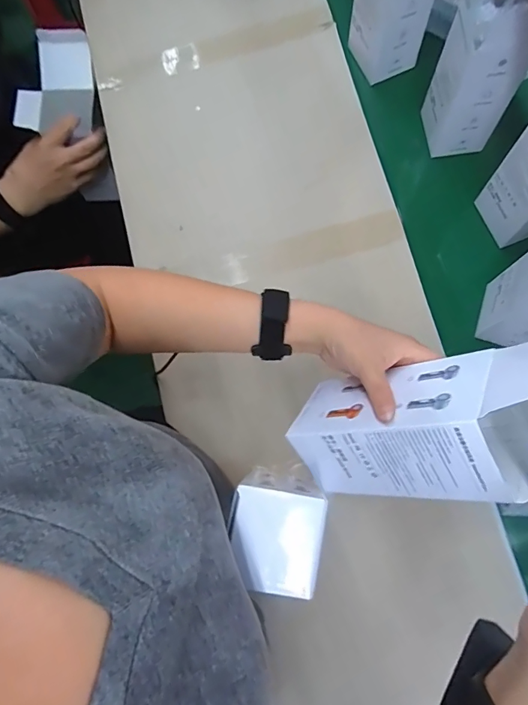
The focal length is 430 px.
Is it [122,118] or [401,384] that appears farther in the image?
[122,118]

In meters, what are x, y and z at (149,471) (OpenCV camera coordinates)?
(-0.059, 0.062, 0.234)

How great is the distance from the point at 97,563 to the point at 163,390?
1.071 ft

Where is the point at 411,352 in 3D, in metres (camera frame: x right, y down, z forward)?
(0.119, 0.000, 0.331)

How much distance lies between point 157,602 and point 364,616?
1.059 ft

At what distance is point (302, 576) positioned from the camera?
0.31 metres

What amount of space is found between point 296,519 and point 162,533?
0.399ft

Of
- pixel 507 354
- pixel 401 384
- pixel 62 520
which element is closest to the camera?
pixel 62 520

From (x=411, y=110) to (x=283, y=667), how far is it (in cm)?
71.4

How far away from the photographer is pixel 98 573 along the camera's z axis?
7.75 inches

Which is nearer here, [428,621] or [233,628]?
[233,628]

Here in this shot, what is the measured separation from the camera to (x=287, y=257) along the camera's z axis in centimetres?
55.4

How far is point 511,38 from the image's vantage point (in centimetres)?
40.5

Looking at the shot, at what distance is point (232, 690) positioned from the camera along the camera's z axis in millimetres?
217

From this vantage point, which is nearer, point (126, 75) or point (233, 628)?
point (233, 628)

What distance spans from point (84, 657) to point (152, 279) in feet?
0.81

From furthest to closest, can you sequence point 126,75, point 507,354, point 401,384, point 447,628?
point 126,75, point 447,628, point 401,384, point 507,354

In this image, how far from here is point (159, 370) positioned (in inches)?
19.93

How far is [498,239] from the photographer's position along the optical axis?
0.51 meters

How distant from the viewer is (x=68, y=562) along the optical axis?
0.19 m

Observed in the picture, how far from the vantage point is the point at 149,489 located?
0.23 m

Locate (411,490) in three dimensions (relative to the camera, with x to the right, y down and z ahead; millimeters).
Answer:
(111, 102, 310)

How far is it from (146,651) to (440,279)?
623mm
